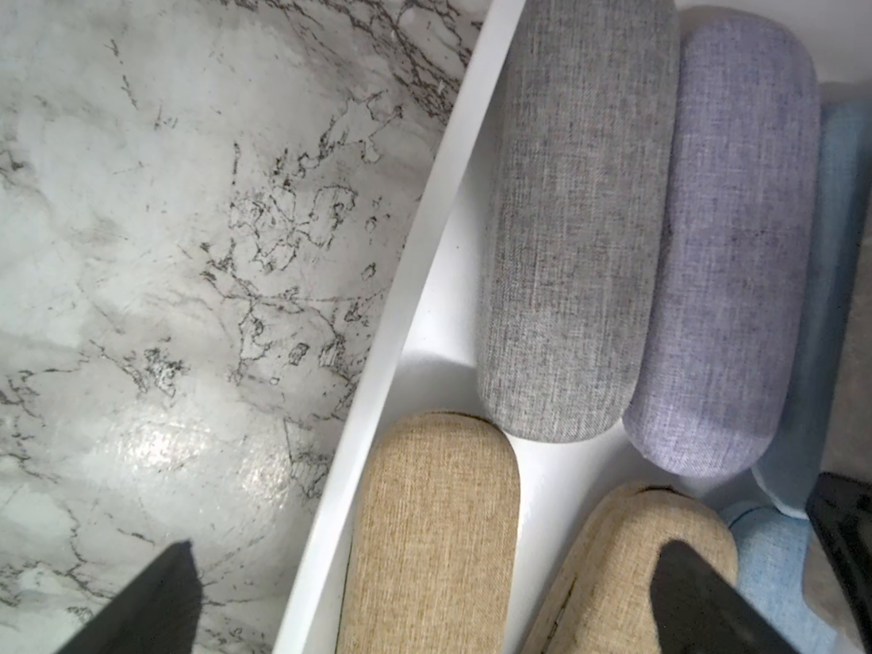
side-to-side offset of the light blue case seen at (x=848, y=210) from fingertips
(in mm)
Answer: right: 159 millimetres
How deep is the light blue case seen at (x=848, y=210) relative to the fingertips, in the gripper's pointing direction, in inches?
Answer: about 4.7 inches
